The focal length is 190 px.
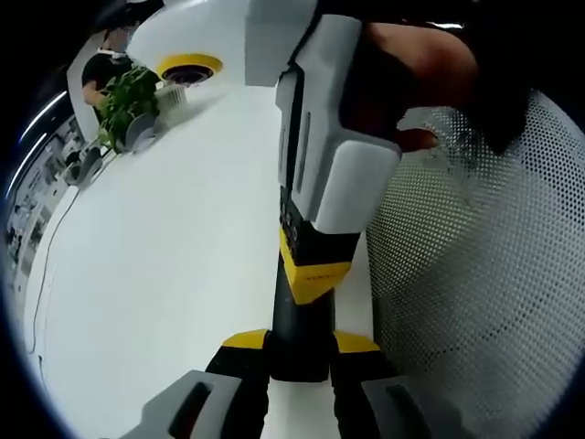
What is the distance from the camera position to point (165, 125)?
36.7 cm

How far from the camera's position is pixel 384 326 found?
127 mm

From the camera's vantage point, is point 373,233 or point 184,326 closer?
point 184,326

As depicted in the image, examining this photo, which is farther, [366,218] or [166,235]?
[166,235]

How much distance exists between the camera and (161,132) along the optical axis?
36.7cm

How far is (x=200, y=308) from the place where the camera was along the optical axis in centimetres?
13.0

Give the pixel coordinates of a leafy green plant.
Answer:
(129, 101)

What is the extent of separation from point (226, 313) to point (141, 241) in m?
0.143

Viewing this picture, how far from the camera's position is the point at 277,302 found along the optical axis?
0.124 metres

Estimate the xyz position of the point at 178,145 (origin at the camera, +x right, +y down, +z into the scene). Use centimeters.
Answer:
(-24.3, -17.7, 29.2)

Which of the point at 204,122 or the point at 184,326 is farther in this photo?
the point at 204,122

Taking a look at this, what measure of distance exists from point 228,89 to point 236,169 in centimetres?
68.5

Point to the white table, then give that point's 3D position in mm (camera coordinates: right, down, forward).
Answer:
(164,275), at (-128, 37, 144)

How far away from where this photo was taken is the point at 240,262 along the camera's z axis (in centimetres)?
15.4

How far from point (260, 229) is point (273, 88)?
60.7 cm

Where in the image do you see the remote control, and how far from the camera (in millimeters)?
(291,315), 114 millimeters

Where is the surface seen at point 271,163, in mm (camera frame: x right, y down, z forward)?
(-40, -93, 233)

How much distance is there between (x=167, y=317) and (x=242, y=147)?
9.71 inches

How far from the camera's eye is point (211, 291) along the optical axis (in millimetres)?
139

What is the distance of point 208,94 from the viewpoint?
57.8cm

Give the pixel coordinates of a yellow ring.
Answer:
[189,66]
